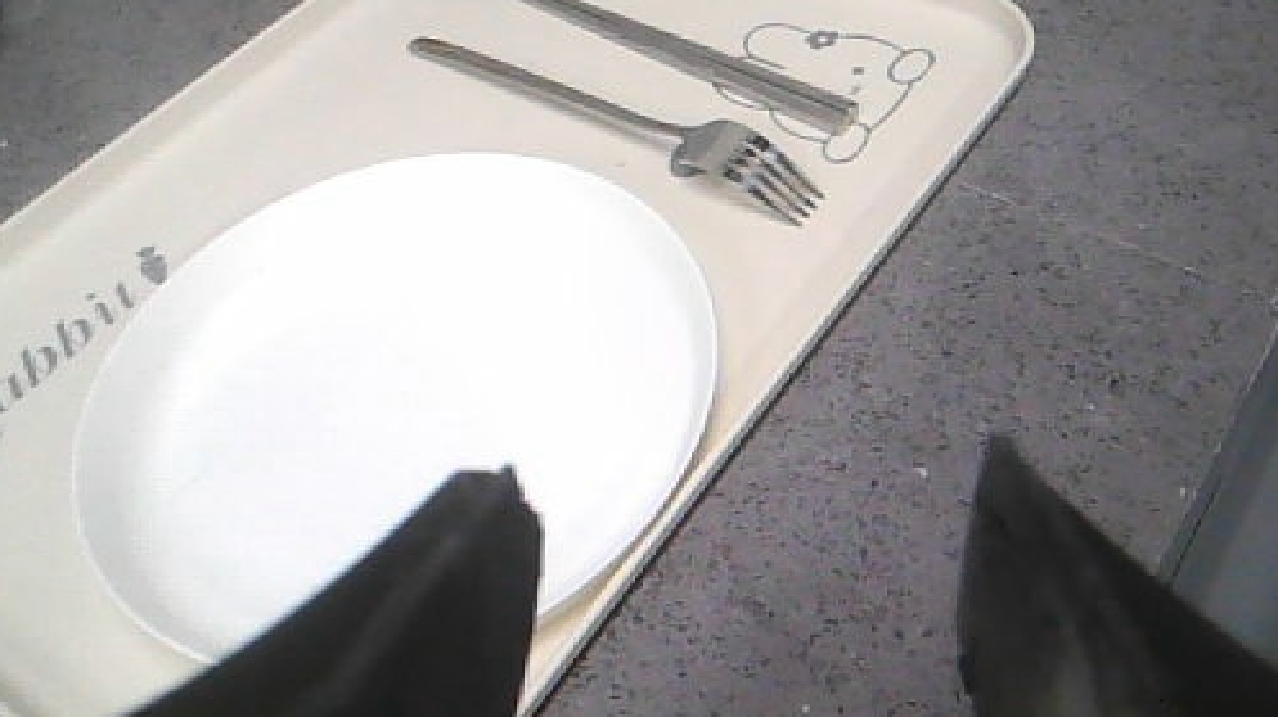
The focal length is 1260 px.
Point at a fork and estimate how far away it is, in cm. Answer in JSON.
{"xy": [723, 150], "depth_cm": 43.9}
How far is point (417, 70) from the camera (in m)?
0.488
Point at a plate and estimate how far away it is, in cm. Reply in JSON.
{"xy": [415, 322], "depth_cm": 39.8}
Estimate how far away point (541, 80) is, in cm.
47.6
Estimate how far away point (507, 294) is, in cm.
40.2
